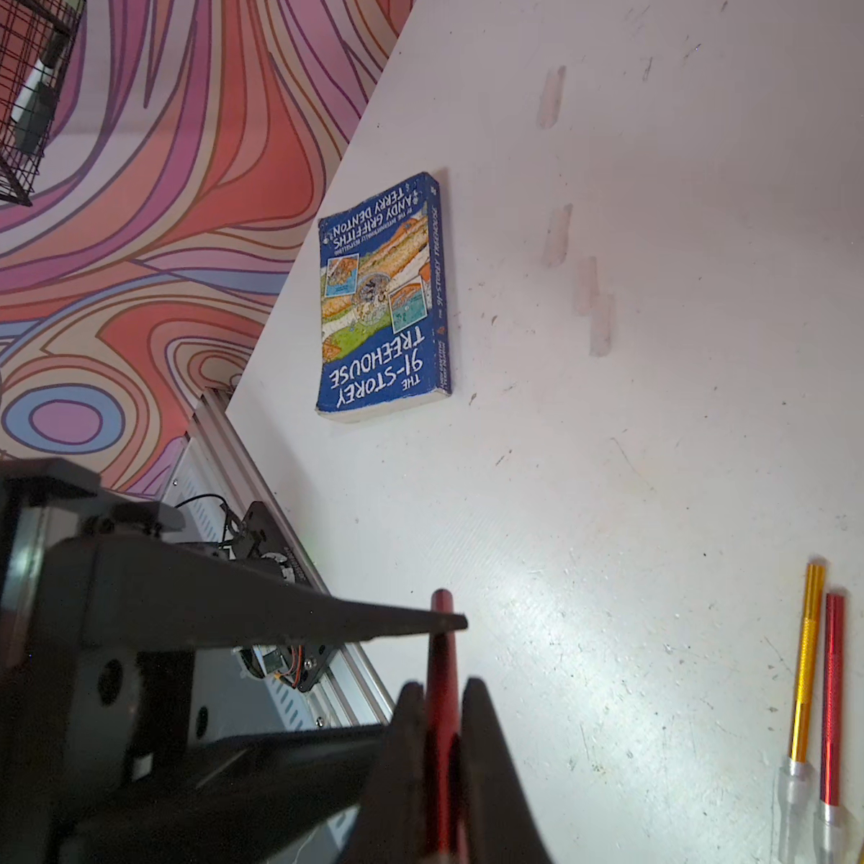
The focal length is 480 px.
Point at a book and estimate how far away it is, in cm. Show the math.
Location: (383, 301)
Opposite edges: (372, 196), (384, 412)
Size in the image = sqrt((384 - 372)^2 + (412 - 196)^2) = 216 px
Actual size: about 20.4 cm
Distance = focal length * actual size / size in the image = 480 * 20.4 / 216 = 45.3 cm
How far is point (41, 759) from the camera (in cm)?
9.0
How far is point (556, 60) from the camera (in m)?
0.408
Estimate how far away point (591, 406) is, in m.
0.349
